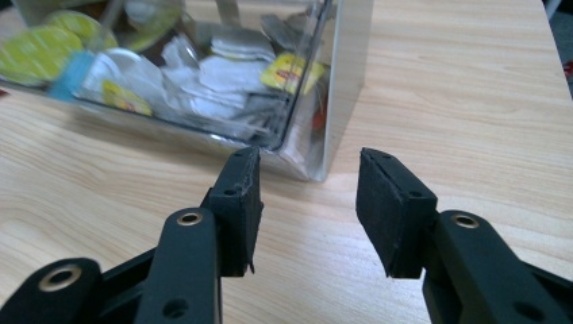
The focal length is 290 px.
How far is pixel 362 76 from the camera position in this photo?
257 millimetres

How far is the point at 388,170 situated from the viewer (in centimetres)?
8.6

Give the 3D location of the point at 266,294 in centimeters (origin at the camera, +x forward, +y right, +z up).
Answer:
(16.4, -1.1, -7.5)

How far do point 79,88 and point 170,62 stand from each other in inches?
2.18

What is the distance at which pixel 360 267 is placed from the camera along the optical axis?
0.551 ft

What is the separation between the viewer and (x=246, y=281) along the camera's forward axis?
6.69 inches

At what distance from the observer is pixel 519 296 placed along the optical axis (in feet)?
0.159

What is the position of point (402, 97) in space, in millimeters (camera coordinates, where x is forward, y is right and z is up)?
(258, 102, 56)

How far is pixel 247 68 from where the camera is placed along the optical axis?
176mm

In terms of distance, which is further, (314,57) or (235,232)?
(314,57)

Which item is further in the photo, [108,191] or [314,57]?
[108,191]

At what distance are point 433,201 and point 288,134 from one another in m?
0.071

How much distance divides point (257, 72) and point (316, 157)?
0.069 meters

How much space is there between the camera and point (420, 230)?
7.4cm

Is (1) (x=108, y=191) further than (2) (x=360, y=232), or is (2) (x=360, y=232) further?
(1) (x=108, y=191)

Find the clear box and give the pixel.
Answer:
[338, 81]

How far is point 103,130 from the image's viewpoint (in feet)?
0.887

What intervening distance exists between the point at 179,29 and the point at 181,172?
0.349 ft
